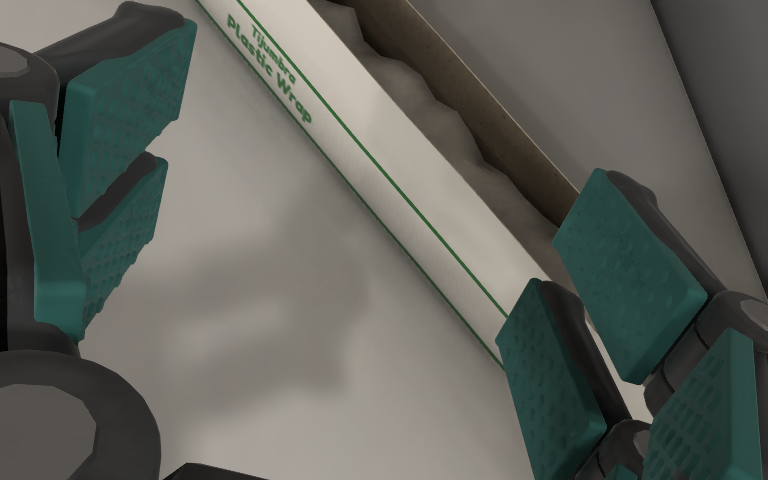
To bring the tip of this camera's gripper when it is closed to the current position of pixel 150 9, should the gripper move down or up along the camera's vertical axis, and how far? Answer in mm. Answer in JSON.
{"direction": "up", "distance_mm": 38}

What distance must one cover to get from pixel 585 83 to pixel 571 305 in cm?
21.2

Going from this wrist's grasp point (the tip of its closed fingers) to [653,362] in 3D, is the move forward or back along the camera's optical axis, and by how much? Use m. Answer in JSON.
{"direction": "back", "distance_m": 0.027}

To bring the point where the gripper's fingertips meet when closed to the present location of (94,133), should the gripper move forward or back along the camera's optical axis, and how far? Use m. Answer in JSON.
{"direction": "back", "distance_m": 0.045}

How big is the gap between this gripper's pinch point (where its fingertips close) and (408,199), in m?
0.095

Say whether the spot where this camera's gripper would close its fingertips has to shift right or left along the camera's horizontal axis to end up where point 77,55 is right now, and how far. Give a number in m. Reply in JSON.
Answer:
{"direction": "left", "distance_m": 0.038}

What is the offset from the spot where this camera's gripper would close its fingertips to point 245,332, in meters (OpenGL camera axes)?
(-0.043, -0.034, -0.082)

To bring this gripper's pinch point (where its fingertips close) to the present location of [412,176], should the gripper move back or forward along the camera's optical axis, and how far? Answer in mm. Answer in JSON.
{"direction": "forward", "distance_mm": 88}

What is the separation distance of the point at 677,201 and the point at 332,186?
171 mm

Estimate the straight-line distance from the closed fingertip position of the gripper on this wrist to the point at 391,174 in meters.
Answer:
0.097

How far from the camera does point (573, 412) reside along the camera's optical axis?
0.377ft

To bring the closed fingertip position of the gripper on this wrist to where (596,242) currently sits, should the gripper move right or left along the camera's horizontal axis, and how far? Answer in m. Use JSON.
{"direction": "right", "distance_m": 0.046}

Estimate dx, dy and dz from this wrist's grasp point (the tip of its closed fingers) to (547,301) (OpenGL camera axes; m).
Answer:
(0.040, -0.017, -0.011)

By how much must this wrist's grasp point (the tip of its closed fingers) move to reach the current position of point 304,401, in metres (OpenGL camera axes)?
(-0.022, -0.056, -0.078)

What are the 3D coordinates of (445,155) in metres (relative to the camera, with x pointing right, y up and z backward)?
(0.024, 0.032, -0.240)

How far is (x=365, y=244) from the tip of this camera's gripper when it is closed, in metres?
0.111

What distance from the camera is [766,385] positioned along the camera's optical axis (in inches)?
3.06

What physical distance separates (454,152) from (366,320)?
73mm

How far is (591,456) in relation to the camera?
4.49 inches

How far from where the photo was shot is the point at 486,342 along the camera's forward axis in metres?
0.231
